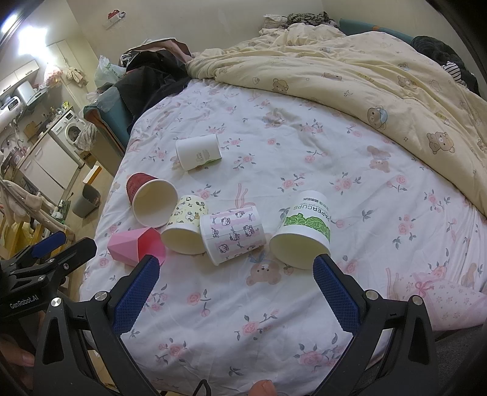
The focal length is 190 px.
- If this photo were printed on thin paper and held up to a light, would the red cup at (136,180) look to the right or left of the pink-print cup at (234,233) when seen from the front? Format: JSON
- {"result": "left"}
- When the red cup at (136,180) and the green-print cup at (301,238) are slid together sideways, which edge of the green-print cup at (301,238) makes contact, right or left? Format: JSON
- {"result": "left"}
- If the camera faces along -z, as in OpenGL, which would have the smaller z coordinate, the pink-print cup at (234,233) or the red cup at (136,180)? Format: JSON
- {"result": "the red cup"}
